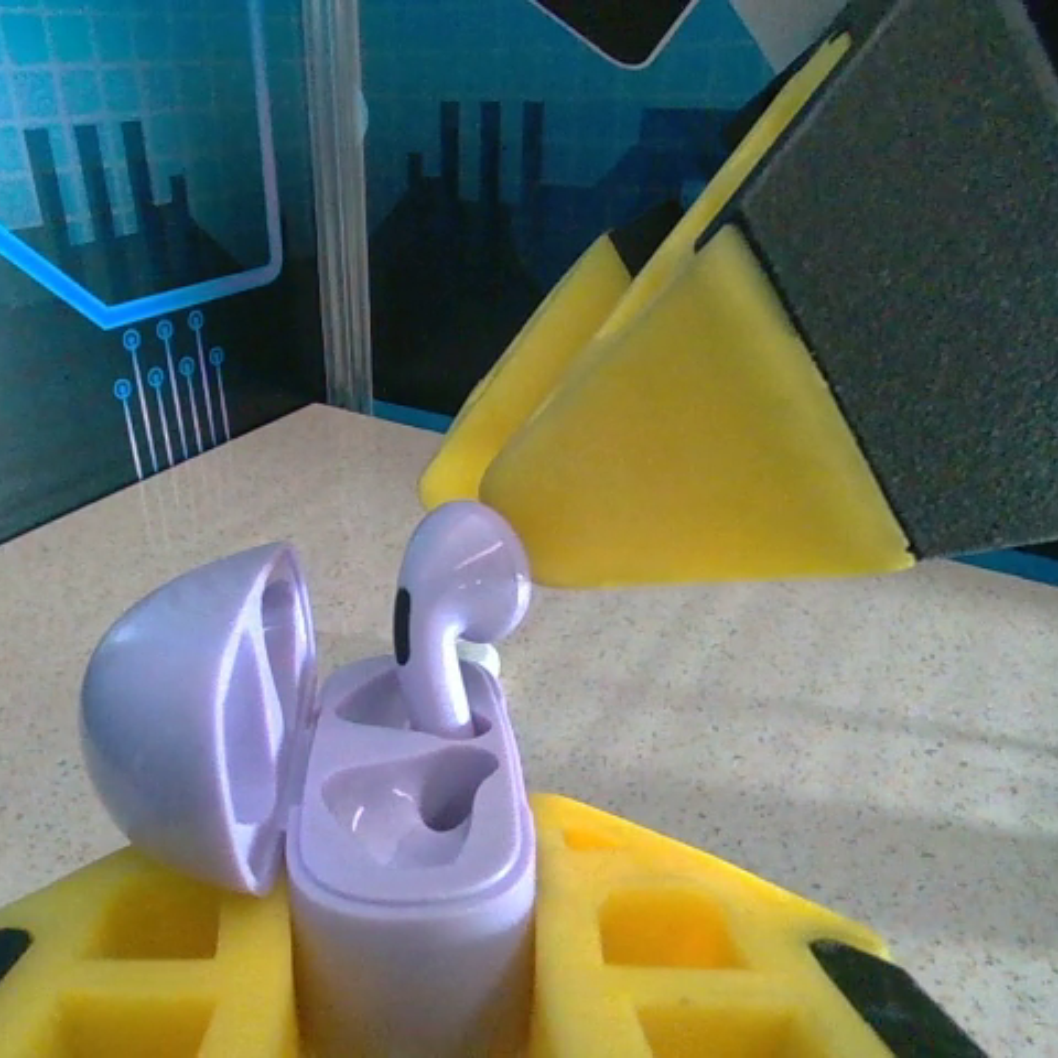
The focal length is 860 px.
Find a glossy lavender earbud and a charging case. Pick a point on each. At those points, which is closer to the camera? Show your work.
Glossy lavender earbud: at (461, 607), depth ≈ 8.5 cm
Charging case: at (406, 904), depth ≈ 6.1 cm
Depths: 6.1 < 8.5
Closer to the camera: charging case
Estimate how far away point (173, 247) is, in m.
0.749
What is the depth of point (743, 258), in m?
0.075
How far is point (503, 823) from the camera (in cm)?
6.9
